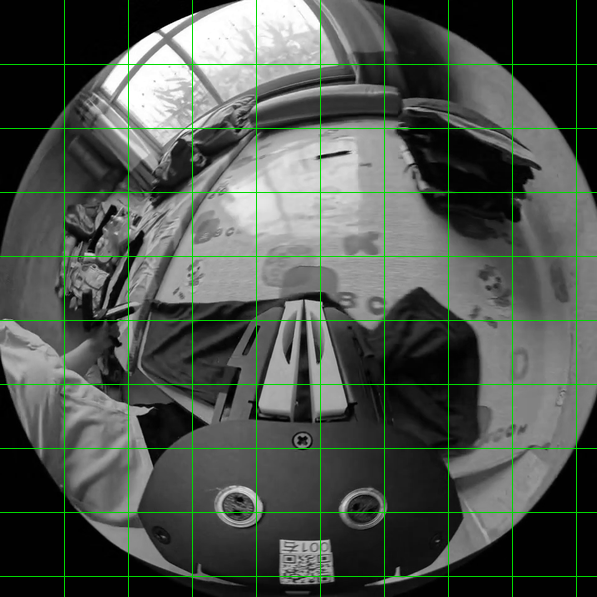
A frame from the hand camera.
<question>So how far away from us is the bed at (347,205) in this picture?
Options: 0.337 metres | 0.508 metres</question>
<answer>0.508 metres</answer>
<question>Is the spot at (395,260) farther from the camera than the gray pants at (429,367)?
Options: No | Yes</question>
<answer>Yes</answer>
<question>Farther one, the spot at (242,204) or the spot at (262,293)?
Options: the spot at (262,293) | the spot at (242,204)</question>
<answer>the spot at (242,204)</answer>
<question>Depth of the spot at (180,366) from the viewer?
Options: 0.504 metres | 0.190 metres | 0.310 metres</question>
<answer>0.504 metres</answer>
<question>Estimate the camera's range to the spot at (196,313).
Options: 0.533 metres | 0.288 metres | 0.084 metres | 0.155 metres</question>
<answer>0.533 metres</answer>
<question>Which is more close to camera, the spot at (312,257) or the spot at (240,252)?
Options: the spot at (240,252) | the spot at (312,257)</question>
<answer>the spot at (312,257)</answer>
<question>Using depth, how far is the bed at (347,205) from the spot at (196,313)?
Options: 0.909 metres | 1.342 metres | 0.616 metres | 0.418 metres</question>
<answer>0.616 metres</answer>
